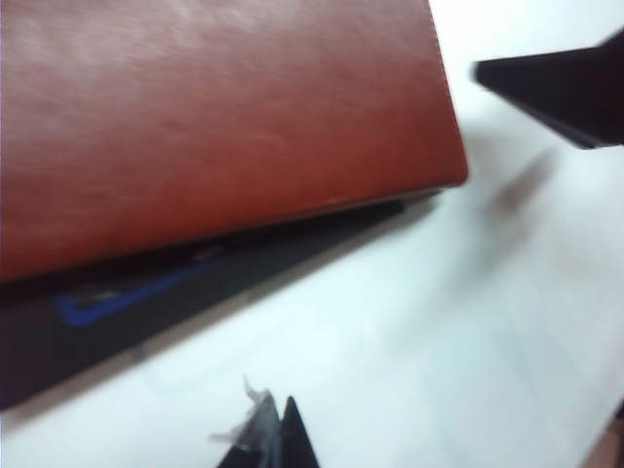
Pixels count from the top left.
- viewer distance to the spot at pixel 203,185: 16.0 cm.
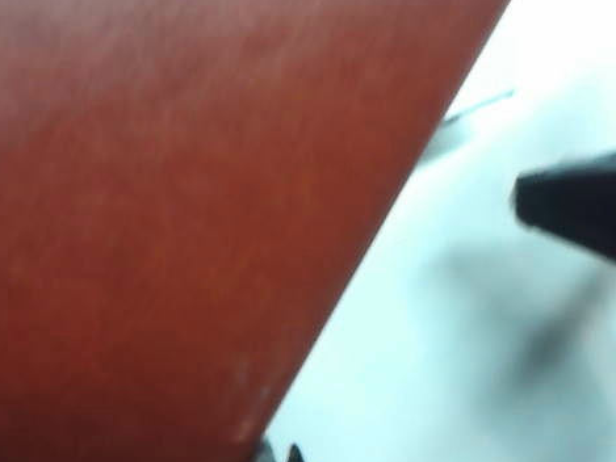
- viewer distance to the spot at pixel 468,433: 17.6 cm.
